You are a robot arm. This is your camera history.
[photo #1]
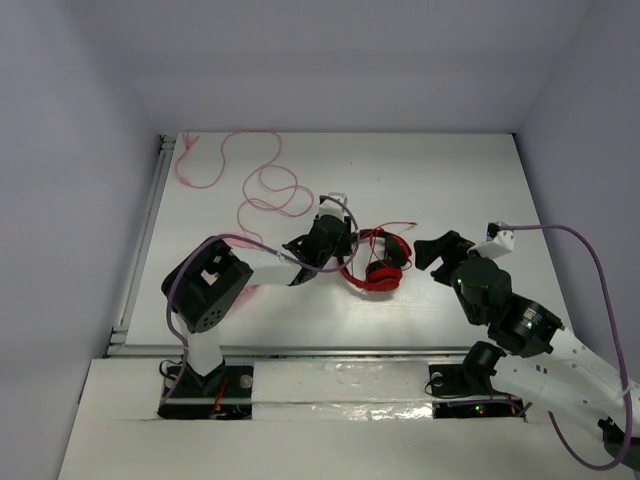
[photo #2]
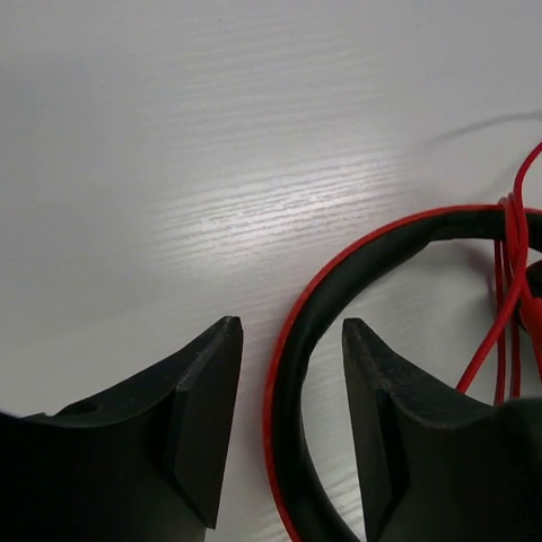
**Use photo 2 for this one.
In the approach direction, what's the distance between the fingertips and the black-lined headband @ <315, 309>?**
17 mm.

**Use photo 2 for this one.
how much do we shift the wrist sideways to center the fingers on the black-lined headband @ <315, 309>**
Right by 9 mm.

